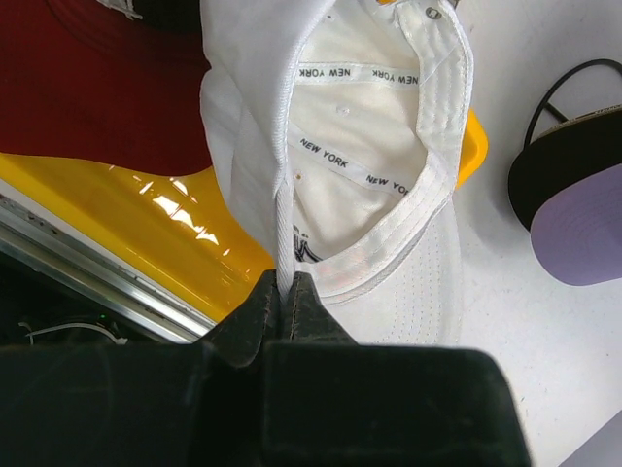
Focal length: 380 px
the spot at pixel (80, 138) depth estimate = 241 mm
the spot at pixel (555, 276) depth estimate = 363 mm
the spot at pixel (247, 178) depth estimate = 154 mm
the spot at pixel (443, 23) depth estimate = 216 mm
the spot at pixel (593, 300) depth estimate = 537 mm
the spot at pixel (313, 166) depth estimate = 239 mm
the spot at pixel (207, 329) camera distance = 368 mm
